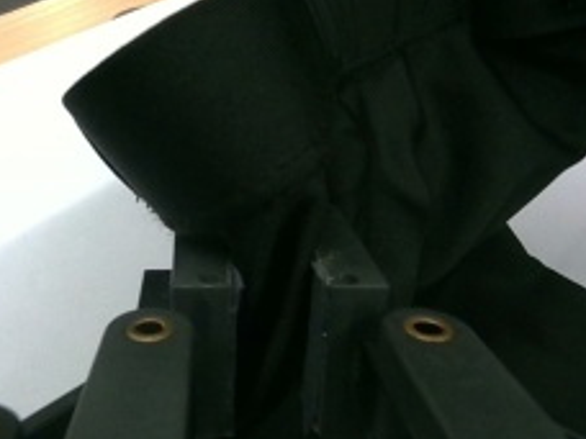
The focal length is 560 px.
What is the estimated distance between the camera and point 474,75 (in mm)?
163

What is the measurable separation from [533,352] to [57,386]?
0.172 m

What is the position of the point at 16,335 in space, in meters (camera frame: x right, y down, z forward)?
(-0.103, 0.044, 0.197)

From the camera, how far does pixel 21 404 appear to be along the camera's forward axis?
0.590 feet

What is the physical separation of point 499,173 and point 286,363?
102 mm

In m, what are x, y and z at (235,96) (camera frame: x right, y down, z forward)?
(-0.009, -0.019, 0.086)

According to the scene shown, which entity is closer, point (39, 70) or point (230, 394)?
point (230, 394)

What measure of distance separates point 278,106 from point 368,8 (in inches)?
2.58

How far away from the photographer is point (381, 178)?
144 millimetres

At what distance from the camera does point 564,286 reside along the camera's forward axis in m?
0.240

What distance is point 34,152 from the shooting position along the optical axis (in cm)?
26.5

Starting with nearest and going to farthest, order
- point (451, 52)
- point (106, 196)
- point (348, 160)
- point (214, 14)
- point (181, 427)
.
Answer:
1. point (181, 427)
2. point (214, 14)
3. point (348, 160)
4. point (451, 52)
5. point (106, 196)

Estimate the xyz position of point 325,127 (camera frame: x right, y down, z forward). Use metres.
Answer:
(0.005, -0.016, 0.098)

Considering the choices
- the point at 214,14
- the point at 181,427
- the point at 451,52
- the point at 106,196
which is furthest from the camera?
the point at 106,196

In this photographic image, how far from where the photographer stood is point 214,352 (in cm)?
8.3

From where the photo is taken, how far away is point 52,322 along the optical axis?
7.97 inches

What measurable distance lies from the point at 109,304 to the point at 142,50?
0.499 ft

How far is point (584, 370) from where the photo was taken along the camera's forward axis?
0.215 meters

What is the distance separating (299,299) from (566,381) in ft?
0.514

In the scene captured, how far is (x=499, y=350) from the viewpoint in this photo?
0.718 feet

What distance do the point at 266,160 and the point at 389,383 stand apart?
38mm

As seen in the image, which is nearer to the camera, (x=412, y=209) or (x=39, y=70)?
(x=412, y=209)

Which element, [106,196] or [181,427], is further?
[106,196]
